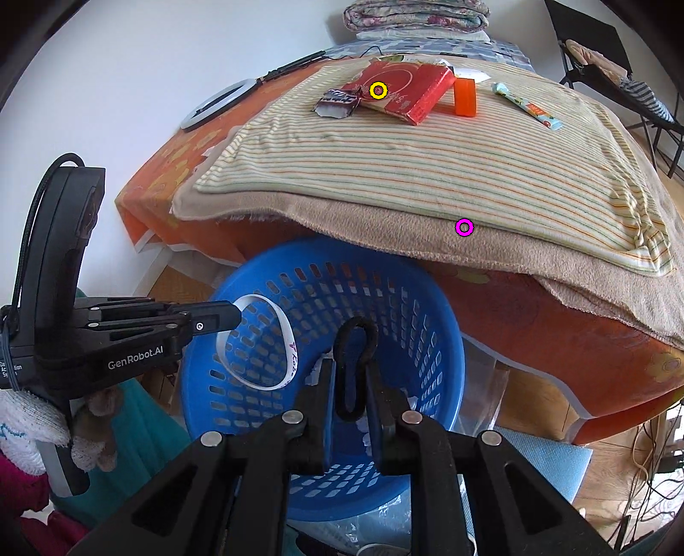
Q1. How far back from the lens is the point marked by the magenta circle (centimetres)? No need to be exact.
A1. 15 cm.

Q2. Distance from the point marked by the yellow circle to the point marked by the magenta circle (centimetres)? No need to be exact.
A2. My estimate is 20 cm.

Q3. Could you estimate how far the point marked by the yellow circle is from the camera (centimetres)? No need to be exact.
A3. Maybe 22 cm.

